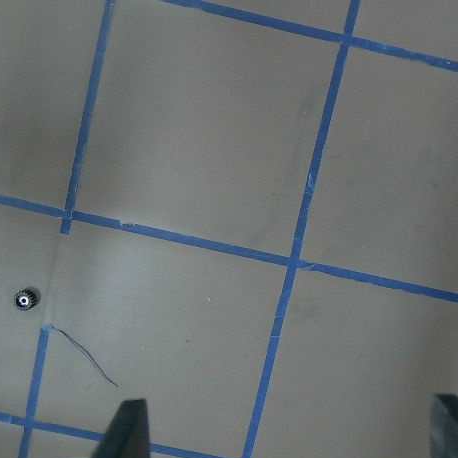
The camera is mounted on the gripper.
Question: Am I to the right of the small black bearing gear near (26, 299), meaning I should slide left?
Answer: Yes.

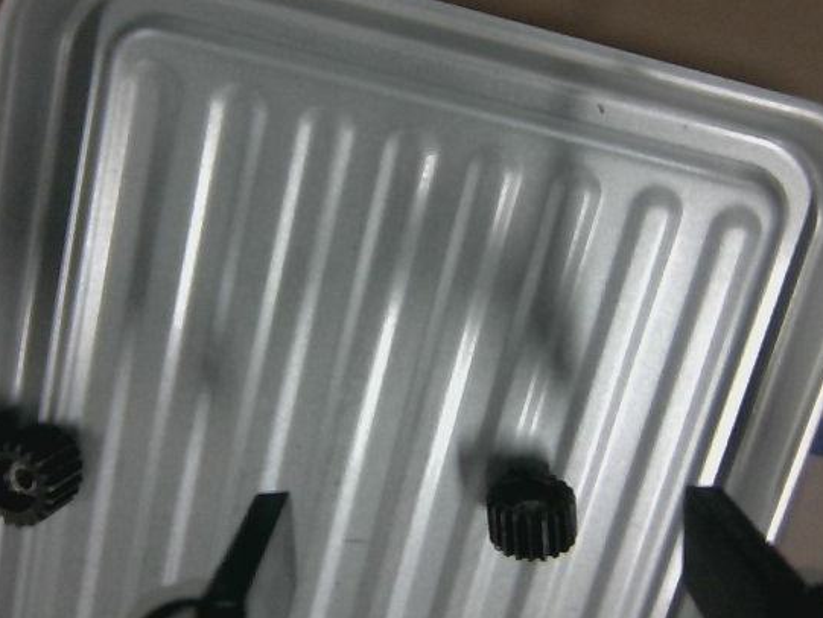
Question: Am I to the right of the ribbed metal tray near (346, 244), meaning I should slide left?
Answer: Yes.

